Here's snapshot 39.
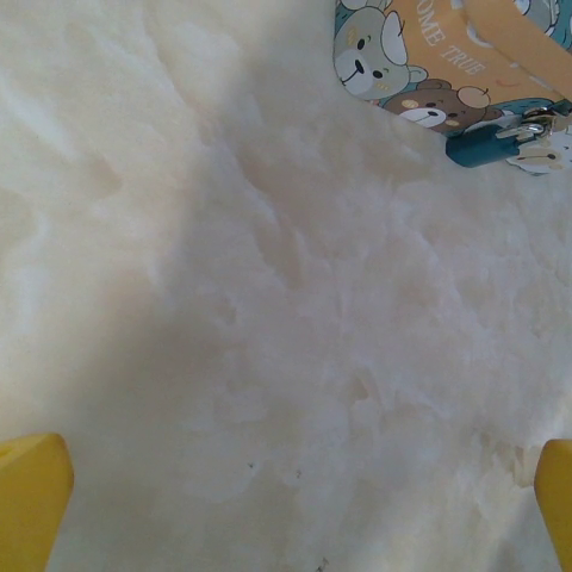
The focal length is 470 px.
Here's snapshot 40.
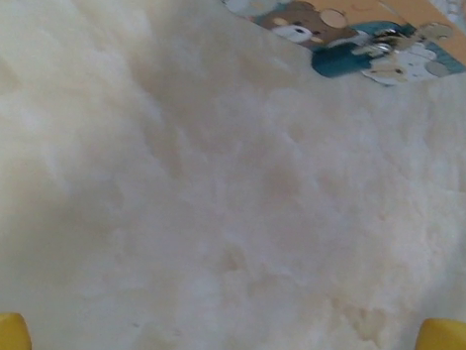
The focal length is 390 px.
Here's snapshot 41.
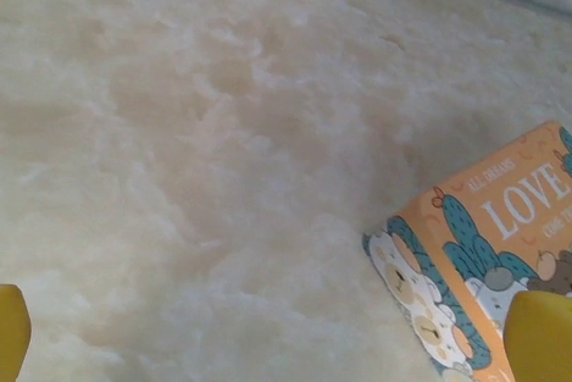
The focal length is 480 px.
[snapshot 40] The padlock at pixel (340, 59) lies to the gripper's right.
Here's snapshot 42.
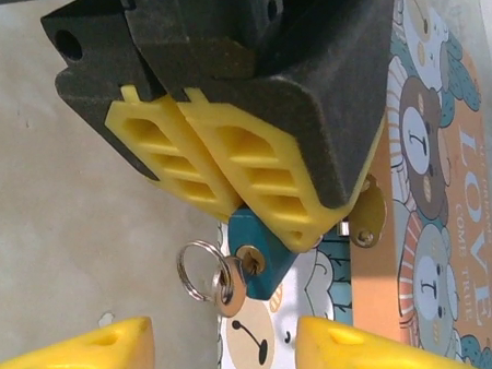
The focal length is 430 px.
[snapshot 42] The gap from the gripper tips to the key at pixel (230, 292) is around 1.1 cm.
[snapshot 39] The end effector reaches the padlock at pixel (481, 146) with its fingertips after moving 8.3 cm to the right, 3.7 cm up and 15.5 cm forward.
